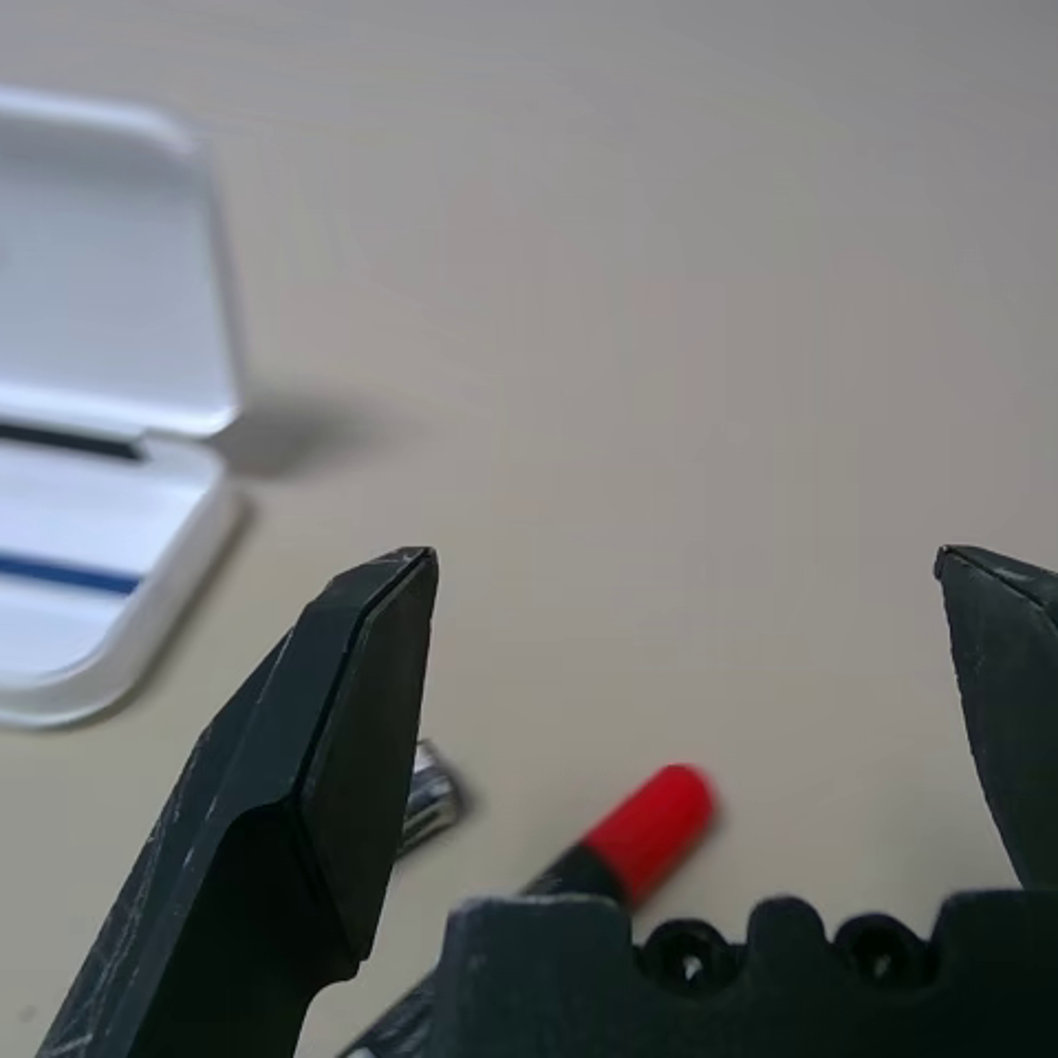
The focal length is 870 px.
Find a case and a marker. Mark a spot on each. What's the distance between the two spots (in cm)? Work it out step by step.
Case: at (82, 336), depth ≈ 23.9 cm
Marker: at (635, 847), depth ≈ 17.6 cm
Gap across the image ≈ 19.3 cm
Depth gap = 23.9 - 17.6 = 6.3 cm
Total distance = sqrt(gap across the image^2 + depth gap^2) = sqrt(19.3^2 + 6.3^2) = 20.3 cm
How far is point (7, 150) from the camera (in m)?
0.21
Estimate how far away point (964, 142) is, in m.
0.55
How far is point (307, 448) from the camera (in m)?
0.28
